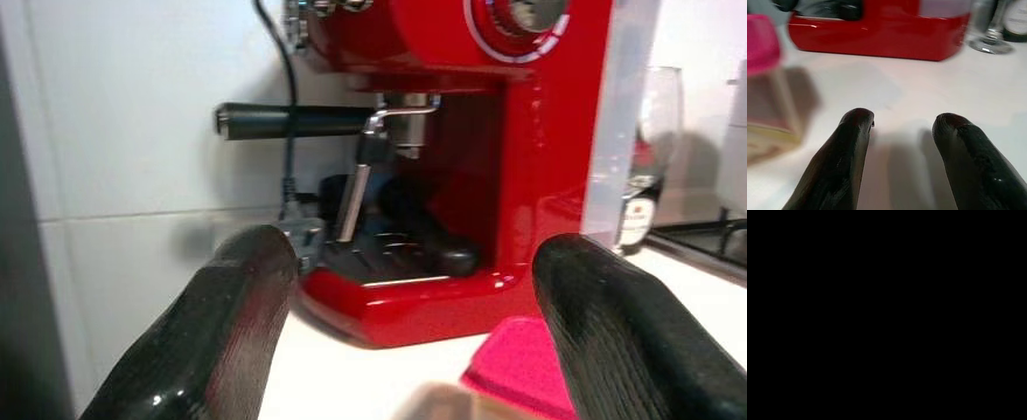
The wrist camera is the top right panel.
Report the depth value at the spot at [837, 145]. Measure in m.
I'd say 0.067 m.
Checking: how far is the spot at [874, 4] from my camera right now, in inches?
Estimated at 8.5 in.
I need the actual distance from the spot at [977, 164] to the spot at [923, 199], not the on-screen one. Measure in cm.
Approximately 5.1 cm.
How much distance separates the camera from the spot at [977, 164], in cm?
The spot at [977, 164] sits about 6.2 cm away.
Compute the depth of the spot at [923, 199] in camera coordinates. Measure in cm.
10.1 cm from the camera.
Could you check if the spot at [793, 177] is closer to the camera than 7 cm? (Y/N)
N
